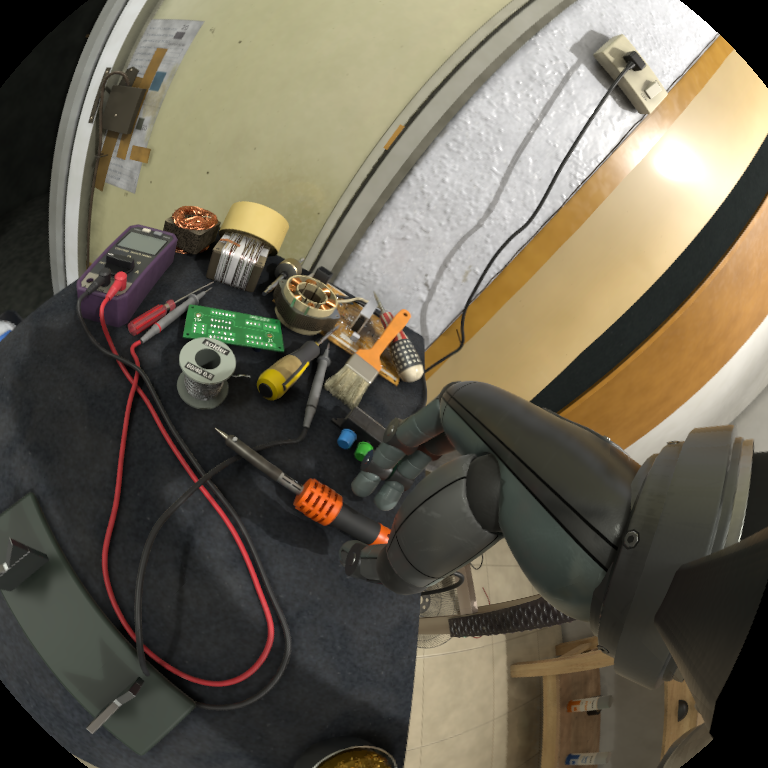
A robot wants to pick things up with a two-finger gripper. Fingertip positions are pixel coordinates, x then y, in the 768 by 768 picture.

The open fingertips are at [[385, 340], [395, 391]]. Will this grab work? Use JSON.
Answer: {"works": false, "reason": "finger_hits_object"}

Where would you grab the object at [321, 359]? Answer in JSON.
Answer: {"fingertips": [[348, 344], [387, 390]]}

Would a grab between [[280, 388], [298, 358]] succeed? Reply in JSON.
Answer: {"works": false, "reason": "too_narrow"}

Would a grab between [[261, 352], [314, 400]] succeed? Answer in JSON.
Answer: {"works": true}

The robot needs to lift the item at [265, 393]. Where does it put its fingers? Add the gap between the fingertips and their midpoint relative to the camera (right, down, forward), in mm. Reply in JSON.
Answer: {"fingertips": [[271, 358], [308, 387]], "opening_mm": 44, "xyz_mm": [-85, -10, 253]}

